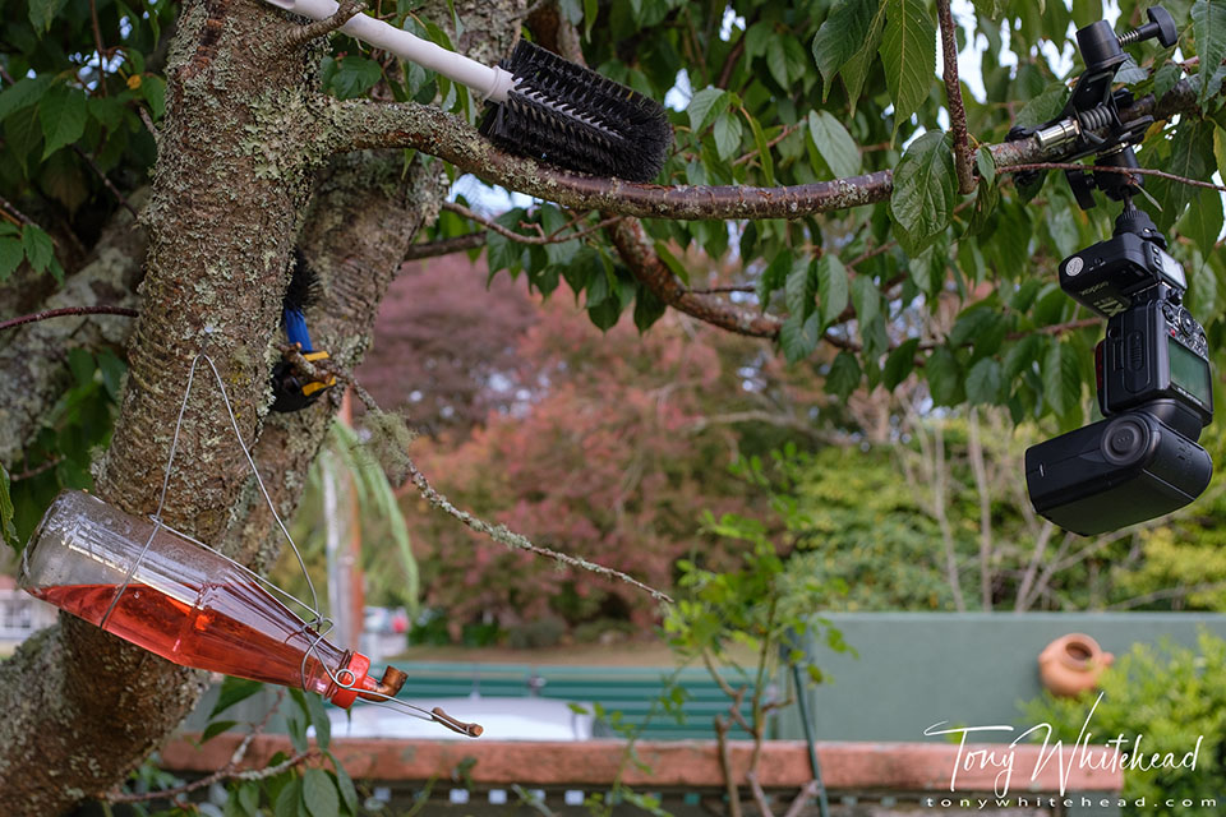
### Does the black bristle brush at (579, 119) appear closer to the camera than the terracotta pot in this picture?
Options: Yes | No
Yes

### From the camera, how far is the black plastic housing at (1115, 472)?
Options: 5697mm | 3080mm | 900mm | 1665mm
900mm

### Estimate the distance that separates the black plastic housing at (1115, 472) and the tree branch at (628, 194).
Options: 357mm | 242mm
357mm

